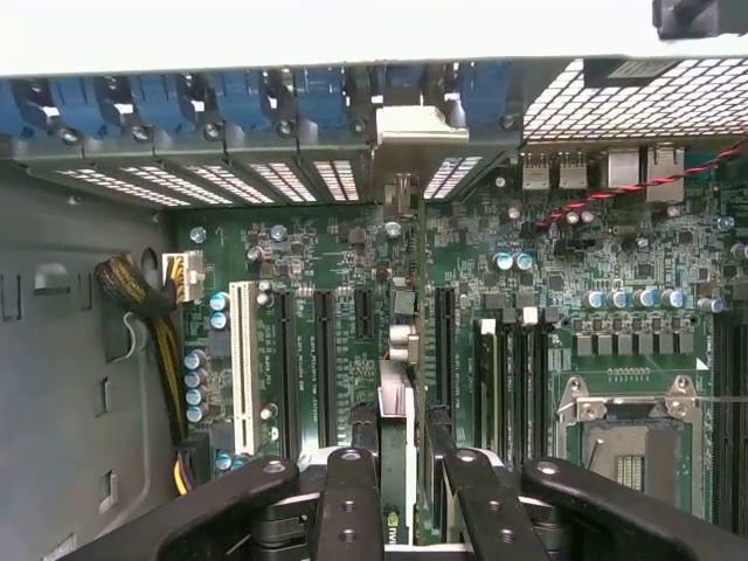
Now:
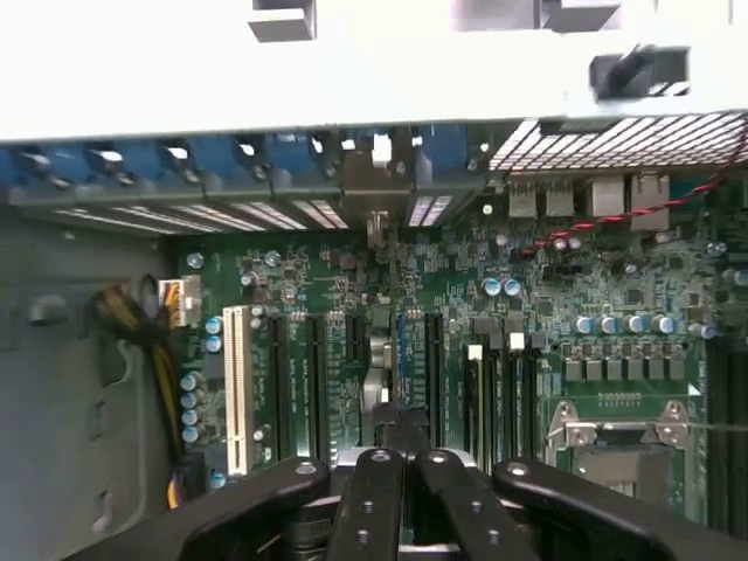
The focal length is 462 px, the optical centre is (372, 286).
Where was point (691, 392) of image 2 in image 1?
[699, 366]
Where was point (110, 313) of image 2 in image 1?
[116, 283]
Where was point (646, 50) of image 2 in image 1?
out of view
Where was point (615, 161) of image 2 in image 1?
[633, 131]
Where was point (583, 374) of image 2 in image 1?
[594, 349]
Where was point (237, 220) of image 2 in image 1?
[248, 188]
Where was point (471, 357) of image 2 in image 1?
[484, 331]
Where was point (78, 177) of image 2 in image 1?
[90, 128]
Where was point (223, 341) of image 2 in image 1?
[229, 318]
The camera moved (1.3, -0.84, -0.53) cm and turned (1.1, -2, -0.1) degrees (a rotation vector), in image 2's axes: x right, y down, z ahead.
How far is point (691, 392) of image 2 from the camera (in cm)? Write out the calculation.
In image 1: (699, 366)
Lens distortion: small
Without the rotation = (699, 366) rotated by (-1.1, 2, 0.1) degrees = (725, 378)
Shift in x = 725 - 691 = 34 px
Pixels from centre = 725 - 372 = 353 px
Depth = (focal length · move right - pixels from centre · move ahead) / shift = (462 · 1.3 - 353 · (-0.53)) / 34 = (600.6 - (-187.09)) / 34 = 787.69 / 34 = 23.2 cm
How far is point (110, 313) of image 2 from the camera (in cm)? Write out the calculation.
In image 1: (116, 283)
Lens distortion: small
Without the rotation = (116, 283) rotated by (-1.1, 2, 0.1) degrees = (137, 291)
Shift in x = 137 - 110 = 27 px
Pixels from centre = 137 - 372 = -235 px
Depth = (focal length · move right - pixels from centre · move ahead) / shift = (462 · 1.3 - (-235) · (-0.53)) / 27 = (600.6 - 124.55) / 27 = 476.05 / 27 = 17.6 cm
